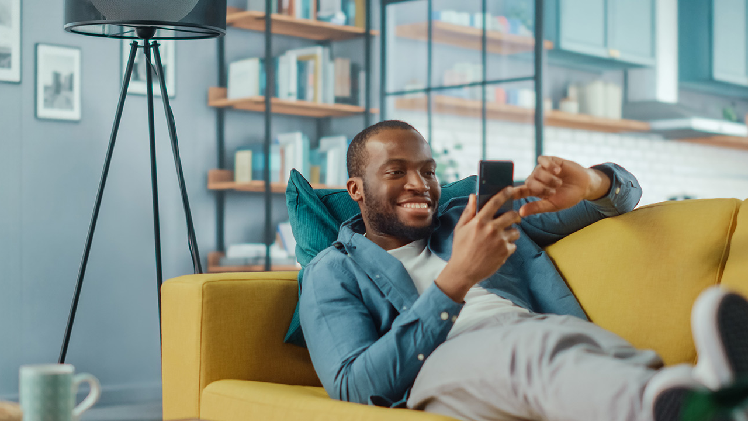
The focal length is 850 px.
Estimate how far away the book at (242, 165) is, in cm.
421.9
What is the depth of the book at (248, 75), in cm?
421.9
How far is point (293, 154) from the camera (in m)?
4.27
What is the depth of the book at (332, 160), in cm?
436.3
